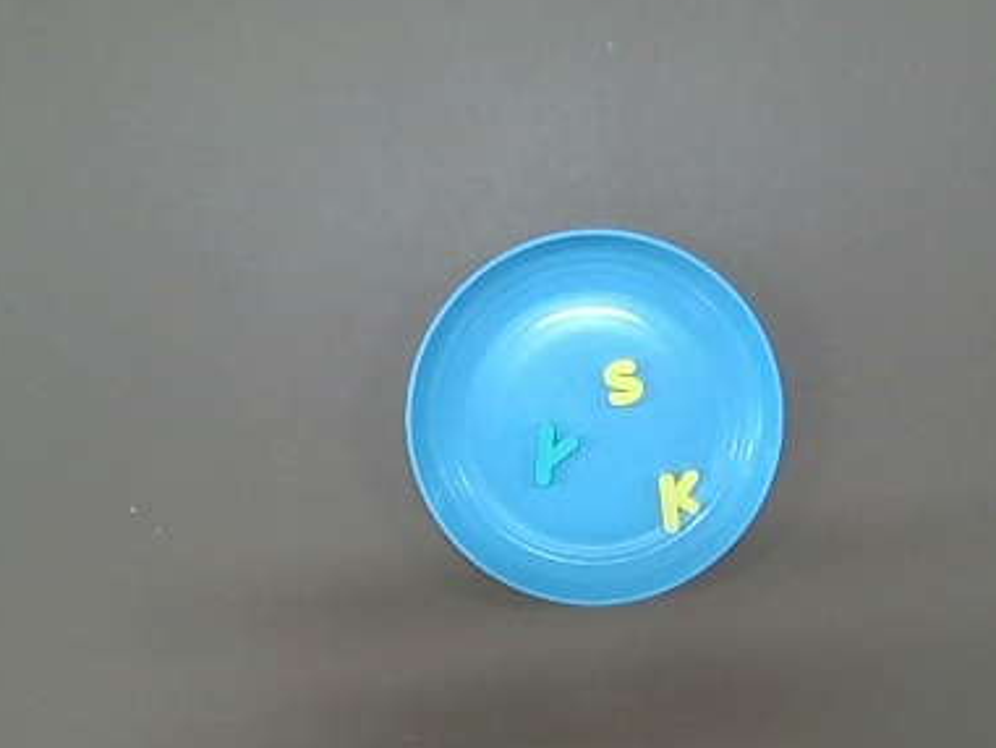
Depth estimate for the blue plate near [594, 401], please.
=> 54.9 centimeters
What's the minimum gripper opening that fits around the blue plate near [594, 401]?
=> 19.7 centimeters
